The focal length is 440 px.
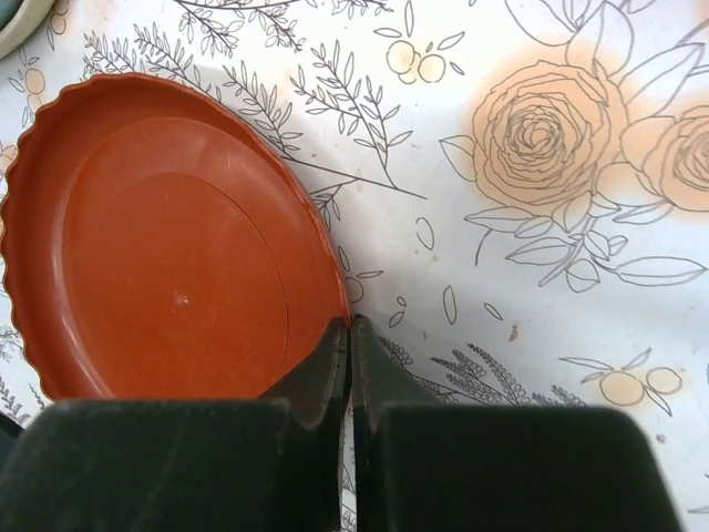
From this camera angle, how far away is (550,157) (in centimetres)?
12.2

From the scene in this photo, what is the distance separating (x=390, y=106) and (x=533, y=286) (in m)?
0.071

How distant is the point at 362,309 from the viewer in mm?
155

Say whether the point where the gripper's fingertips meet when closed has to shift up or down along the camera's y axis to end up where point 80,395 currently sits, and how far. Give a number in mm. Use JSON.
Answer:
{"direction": "down", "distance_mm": 42}

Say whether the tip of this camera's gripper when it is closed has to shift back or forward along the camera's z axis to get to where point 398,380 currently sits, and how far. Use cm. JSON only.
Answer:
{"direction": "back", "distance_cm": 6.0}

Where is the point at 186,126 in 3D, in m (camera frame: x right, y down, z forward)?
(-0.061, -0.052, 0.157)

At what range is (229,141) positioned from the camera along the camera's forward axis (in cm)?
15.1

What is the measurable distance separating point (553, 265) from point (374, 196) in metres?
0.059

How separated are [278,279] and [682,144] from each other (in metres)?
0.126

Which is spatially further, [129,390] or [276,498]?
[129,390]

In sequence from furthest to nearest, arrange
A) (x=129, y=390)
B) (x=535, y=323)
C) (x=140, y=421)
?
(x=129, y=390), (x=535, y=323), (x=140, y=421)

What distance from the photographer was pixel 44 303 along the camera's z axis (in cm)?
20.8

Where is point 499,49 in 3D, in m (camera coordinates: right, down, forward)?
(0.041, -0.062, 0.121)

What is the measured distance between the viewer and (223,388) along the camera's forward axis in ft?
0.602

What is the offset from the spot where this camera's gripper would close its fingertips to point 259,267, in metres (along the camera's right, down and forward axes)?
(-0.034, -0.020, 0.011)

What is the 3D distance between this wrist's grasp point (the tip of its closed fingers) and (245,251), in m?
0.049

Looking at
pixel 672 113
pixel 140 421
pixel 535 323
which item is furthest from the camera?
pixel 535 323

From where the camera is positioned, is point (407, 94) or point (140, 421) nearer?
point (140, 421)

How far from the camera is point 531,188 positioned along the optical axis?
0.413ft

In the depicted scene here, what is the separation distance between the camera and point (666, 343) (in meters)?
0.121

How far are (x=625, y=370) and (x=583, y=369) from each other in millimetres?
11

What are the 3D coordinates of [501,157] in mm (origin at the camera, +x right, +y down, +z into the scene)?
(43, -33, 127)

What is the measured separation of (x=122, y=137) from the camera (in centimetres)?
17.0

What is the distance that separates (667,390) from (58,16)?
0.261 m

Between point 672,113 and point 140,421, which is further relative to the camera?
point 672,113

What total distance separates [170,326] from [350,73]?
0.418 feet

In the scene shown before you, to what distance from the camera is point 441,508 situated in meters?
0.029
